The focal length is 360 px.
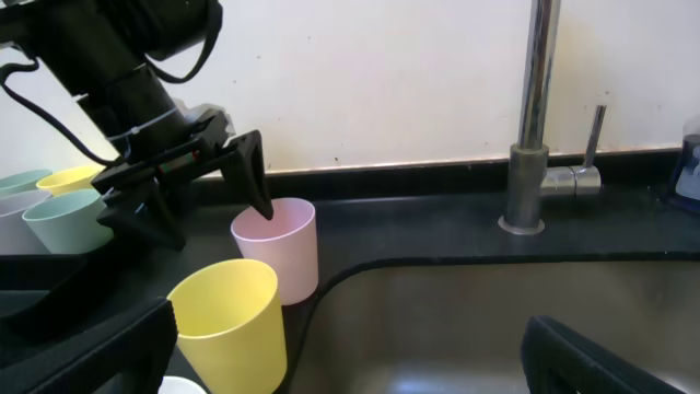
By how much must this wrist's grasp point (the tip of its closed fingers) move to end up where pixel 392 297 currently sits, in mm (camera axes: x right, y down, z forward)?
(47, 75, 290)

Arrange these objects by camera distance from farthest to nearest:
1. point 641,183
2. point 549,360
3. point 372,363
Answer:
point 641,183 > point 372,363 > point 549,360

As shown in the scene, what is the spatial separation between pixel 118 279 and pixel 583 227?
0.524 m

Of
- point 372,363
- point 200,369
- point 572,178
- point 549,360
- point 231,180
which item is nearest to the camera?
point 549,360

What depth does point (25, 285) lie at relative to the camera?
0.411 m

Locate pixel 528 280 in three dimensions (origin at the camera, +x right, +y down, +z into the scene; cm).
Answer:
(18.6, 8.3, 36.7)

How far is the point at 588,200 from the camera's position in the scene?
0.436 meters

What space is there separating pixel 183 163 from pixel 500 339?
373 mm

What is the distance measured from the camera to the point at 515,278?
36.8cm

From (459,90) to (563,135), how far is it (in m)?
0.148

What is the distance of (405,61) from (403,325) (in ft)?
1.033

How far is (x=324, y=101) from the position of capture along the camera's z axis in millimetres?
470

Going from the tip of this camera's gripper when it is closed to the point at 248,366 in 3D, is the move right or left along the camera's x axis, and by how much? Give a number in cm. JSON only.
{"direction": "left", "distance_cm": 6.3}

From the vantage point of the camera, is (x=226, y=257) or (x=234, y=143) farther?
(x=226, y=257)

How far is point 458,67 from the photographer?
435 mm

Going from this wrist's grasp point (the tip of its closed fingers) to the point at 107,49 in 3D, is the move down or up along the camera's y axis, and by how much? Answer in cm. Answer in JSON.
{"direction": "up", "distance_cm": 12.7}

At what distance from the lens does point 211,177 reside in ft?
1.725

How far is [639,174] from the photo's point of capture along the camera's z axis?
1.480ft

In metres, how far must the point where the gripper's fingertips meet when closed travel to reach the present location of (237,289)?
0.190

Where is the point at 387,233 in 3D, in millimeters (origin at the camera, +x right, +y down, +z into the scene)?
(46, 39, 421)

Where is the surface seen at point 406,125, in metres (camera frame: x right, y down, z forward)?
(0.076, -0.099, 0.472)

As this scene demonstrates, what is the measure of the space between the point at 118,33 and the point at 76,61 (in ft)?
0.114

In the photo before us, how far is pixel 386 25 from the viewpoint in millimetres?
423

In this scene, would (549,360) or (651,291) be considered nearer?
(549,360)

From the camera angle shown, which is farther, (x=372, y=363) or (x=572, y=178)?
(x=372, y=363)

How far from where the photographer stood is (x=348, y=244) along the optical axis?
0.413m

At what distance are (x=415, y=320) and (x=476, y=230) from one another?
0.123 meters
